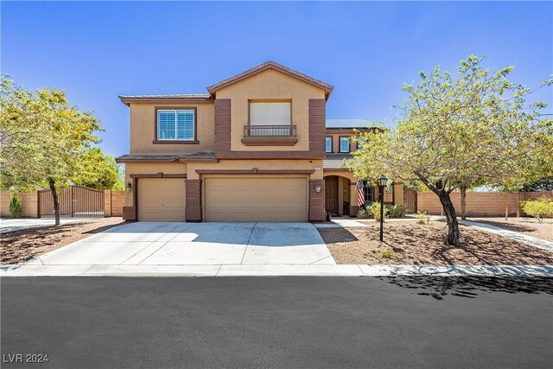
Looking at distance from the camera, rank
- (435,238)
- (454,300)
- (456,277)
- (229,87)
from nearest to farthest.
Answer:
(454,300), (456,277), (435,238), (229,87)

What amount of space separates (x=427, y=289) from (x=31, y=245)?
12.2 metres

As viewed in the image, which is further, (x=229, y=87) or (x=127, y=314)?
(x=229, y=87)

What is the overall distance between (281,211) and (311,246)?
16.1 feet

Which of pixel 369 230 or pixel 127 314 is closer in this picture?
pixel 127 314

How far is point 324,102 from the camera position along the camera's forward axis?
46.4 ft

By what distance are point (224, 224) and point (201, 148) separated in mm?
4669

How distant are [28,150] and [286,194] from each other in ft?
33.8

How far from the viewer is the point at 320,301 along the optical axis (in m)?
5.18

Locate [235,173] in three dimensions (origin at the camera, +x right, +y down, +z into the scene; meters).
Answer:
(-2.11, -0.58, 14.16)

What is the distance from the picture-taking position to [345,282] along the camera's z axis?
631cm

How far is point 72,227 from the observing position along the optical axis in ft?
41.9

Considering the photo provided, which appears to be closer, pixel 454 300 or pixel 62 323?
pixel 62 323

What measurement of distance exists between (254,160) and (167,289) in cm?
905

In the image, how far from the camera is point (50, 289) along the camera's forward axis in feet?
19.1

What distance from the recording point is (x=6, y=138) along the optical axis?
8820 mm

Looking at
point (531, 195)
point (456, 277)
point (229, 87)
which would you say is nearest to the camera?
point (456, 277)

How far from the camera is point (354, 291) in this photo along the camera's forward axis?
568 cm

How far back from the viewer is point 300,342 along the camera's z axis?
3.79m

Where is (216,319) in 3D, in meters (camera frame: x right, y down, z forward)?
(-0.97, 2.18, 4.45)

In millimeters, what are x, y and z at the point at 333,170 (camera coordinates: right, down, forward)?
(3582, -875, 17438)

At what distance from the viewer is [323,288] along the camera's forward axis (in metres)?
5.91

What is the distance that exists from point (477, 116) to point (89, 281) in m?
11.3
